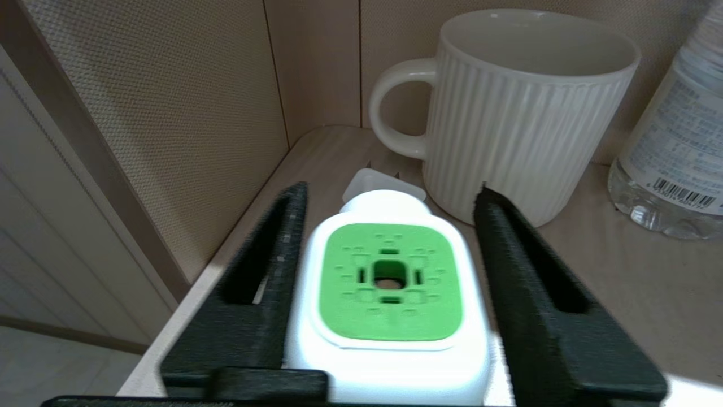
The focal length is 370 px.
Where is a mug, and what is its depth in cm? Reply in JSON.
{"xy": [495, 112], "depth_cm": 16.7}
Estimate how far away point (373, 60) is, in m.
0.260
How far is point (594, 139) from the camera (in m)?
0.178
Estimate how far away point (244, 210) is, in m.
0.230
